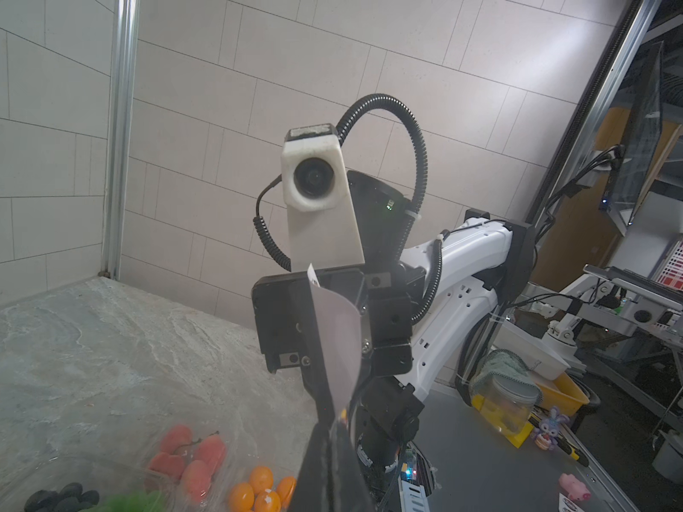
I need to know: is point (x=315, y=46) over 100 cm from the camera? Nope.
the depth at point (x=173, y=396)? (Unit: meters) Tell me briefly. Point (x=173, y=396) has a depth from the camera of 0.455 m.
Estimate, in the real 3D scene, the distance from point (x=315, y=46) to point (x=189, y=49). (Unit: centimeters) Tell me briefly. Taking depth into account, point (x=315, y=46) and point (x=189, y=49) are 28.1 cm apart.
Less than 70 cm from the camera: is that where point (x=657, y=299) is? Yep.
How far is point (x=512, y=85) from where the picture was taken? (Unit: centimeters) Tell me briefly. Seen from the camera, point (x=512, y=85) lies at a depth of 62.0 cm.
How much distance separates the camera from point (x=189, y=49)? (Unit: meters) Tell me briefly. The camera sees point (x=189, y=49) at a depth of 0.640 m.
